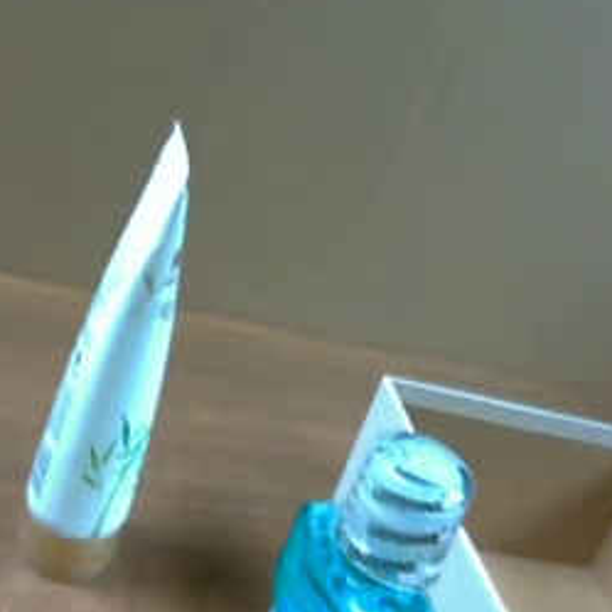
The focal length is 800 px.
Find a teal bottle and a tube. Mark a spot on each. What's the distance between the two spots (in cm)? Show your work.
Teal bottle: at (369, 541), depth: about 22.1 cm
Tube: at (89, 455), depth: about 34.4 cm
Offset across the image: about 10.7 cm
Depth offset = 34.4 - 22.1 = 12.3 cm
Distance = sqrt(offset across the image^2 + depth offset^2) = sqrt(10.7^2 + 12.3^2) = 16.3 cm
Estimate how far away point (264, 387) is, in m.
0.592
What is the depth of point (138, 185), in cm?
62.3
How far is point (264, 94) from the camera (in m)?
0.613
